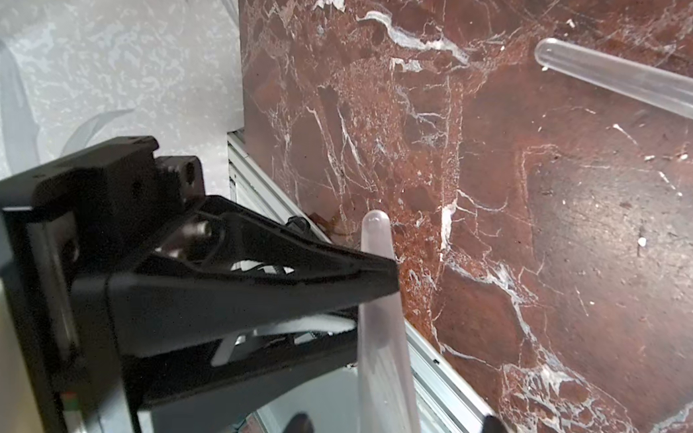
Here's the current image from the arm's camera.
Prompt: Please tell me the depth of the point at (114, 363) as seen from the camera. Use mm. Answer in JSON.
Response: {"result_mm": 132}

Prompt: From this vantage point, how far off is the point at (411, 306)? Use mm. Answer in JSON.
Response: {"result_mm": 404}

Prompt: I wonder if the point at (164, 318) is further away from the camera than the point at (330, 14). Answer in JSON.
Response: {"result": false}

